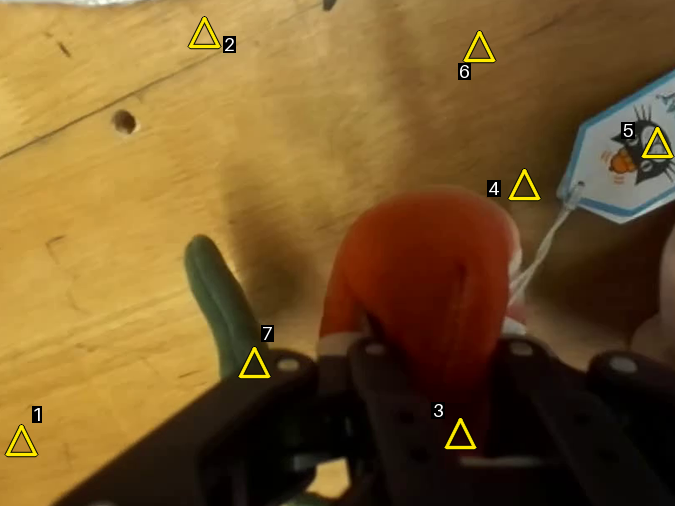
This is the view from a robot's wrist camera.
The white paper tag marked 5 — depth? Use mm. 191 millimetres
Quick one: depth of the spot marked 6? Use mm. 192 millimetres
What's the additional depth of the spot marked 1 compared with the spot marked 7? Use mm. 183 millimetres
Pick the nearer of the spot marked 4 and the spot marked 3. the spot marked 3
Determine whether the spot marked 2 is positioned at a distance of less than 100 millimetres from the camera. no
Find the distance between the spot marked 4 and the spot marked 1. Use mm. 270 millimetres
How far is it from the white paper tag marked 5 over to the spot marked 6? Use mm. 61 millimetres
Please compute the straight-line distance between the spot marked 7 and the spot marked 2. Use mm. 134 millimetres
